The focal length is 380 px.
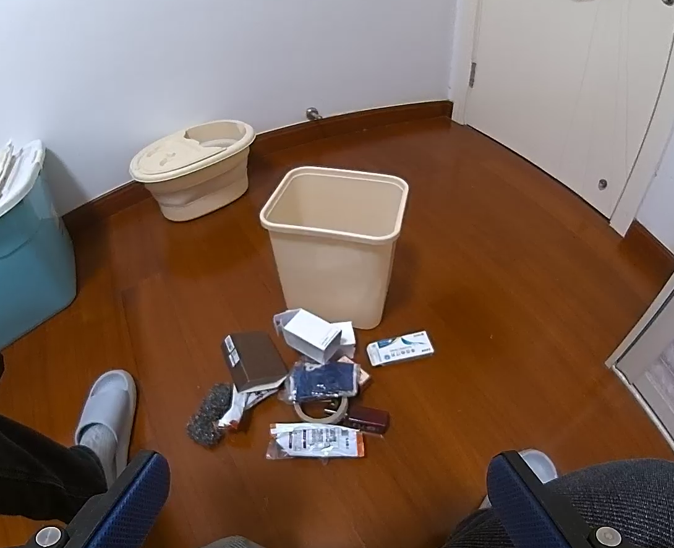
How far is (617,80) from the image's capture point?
83.8cm

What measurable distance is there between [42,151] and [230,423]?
846 millimetres

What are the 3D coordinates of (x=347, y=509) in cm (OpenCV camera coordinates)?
(1.7, 37.0, 53.5)

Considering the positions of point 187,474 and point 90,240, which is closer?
point 187,474

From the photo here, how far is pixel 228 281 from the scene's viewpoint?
88.8 cm

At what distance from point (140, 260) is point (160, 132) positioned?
0.449 metres

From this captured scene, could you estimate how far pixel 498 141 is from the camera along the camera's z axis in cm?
140.8

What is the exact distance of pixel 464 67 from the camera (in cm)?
137.1

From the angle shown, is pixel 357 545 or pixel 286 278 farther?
pixel 286 278

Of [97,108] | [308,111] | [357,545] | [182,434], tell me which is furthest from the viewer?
[308,111]

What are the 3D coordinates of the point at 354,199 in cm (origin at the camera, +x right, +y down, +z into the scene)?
(3.5, -15.5, 79.6)

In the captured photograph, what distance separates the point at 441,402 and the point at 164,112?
3.678ft

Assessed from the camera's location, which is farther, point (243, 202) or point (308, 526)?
point (243, 202)

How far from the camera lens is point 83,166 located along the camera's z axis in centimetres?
101.9

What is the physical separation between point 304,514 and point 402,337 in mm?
389

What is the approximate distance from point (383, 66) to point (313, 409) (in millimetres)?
1247

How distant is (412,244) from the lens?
3.125ft

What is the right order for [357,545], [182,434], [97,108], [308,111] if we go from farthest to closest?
[308,111] > [97,108] > [182,434] > [357,545]

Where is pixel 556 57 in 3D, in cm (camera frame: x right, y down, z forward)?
(71.1, -75.8, 99.8)

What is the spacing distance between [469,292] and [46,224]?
3.384ft

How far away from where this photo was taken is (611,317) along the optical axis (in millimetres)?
798

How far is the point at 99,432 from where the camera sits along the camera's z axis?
53.7 cm

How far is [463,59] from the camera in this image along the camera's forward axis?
4.451 ft
